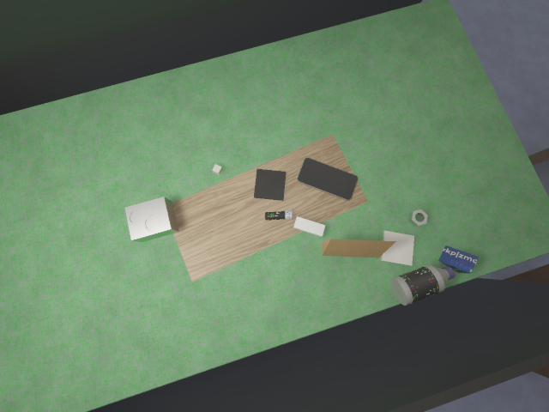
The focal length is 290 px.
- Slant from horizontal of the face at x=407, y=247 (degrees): 0 degrees
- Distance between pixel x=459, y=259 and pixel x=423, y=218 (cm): 13.0 cm
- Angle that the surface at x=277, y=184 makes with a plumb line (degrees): 90 degrees
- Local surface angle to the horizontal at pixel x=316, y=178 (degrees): 0 degrees
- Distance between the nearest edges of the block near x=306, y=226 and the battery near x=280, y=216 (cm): 1.0 cm
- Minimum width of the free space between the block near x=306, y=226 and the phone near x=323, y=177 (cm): 8.6 cm
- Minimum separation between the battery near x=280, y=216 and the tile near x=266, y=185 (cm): 3.1 cm
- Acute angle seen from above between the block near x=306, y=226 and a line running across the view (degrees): 18 degrees
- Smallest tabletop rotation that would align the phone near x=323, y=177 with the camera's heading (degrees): 72 degrees
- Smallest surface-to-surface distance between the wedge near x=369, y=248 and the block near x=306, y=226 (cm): 1.4 cm
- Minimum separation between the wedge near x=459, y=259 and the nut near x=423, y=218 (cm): 7.8 cm
